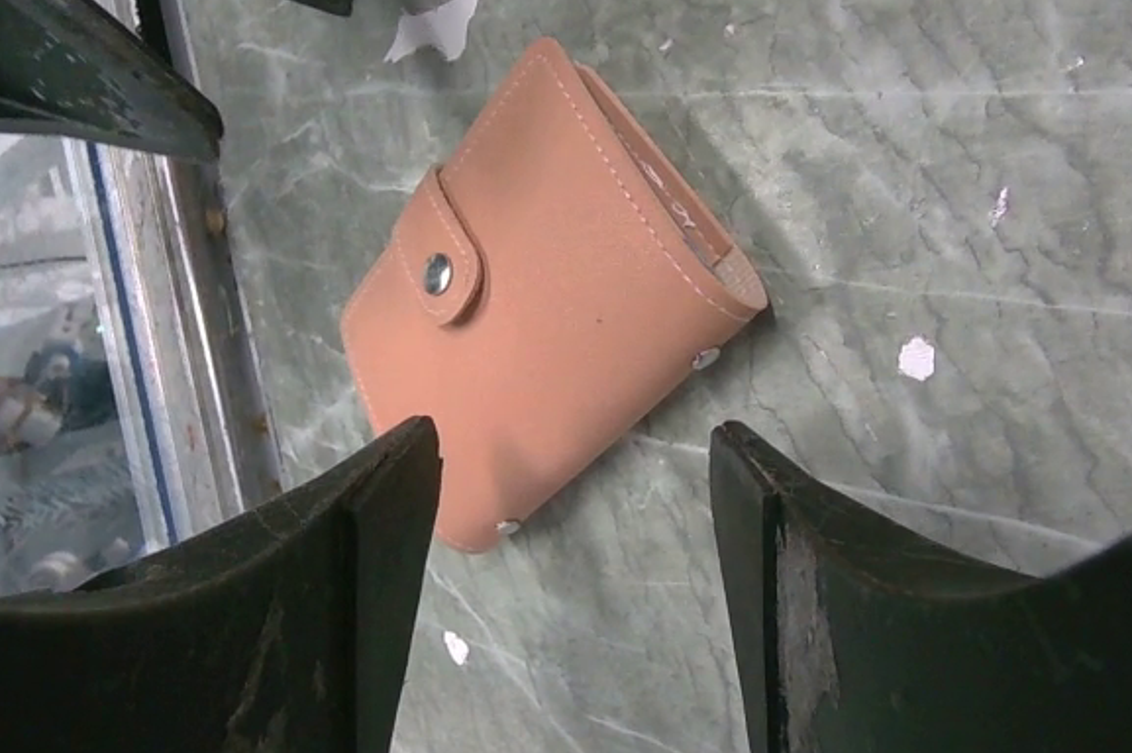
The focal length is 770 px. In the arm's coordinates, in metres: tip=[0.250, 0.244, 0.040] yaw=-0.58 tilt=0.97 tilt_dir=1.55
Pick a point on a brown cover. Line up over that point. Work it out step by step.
Brown cover: pixel (595, 281)
Where the gripper would land: (621, 417)
Gap right in the image ≈ -0.005 m
Gap up in the image ≈ 0.028 m
Image right, in the arm's axes = (cos(yaw), sin(yaw)) = (cos(-0.58), sin(-0.58)) = (0.836, -0.548)
Image up, in the arm's axes = (-sin(yaw), cos(yaw)) = (0.548, 0.836)
Move = gap right · image right + gap up · image up = -0.005 · (0.836, -0.548) + 0.028 · (0.548, 0.836) = (0.011, 0.026) m
New position = tip + move = (0.250, 0.244) + (0.011, 0.026) = (0.261, 0.270) m
Distance to move = √(0.011² + 0.026²) = 0.028 m
Lined up already (within 0.02 m)? 0.028 ≥ 0.02, so no
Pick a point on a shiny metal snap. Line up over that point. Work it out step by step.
Shiny metal snap: pixel (438, 271)
Where the gripper would land: (621, 417)
Gap right in the image ≈ -0.047 m
Gap up in the image ≈ 0.029 m
Image right, in the arm's axes = (cos(yaw), sin(yaw)) = (cos(-0.58), sin(-0.58)) = (0.836, -0.548)
Image up, in the arm's axes = (-sin(yaw), cos(yaw)) = (0.548, 0.836)
Move = gap right · image right + gap up · image up = -0.047 · (0.836, -0.548) + 0.029 · (0.548, 0.836) = (-0.023, 0.050) m
New position = tip + move = (0.250, 0.244) + (-0.023, 0.050) = (0.227, 0.294) m
Distance to move = √((-0.023)² + 0.050²) = 0.055 m
Lined up already (within 0.02 m)? 0.055 ≥ 0.02, so no
